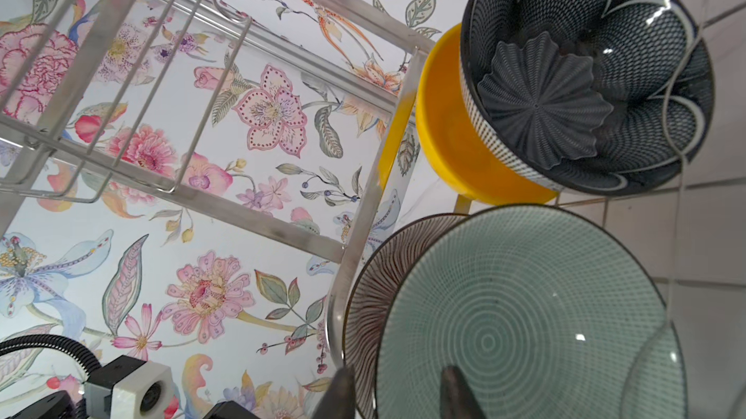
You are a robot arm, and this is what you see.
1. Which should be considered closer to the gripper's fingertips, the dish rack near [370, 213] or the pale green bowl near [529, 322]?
pale green bowl
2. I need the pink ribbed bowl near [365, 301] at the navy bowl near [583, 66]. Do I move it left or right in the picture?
right
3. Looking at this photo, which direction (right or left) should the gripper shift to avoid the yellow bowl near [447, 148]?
left
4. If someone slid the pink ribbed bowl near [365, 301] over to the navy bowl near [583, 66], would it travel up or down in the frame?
up
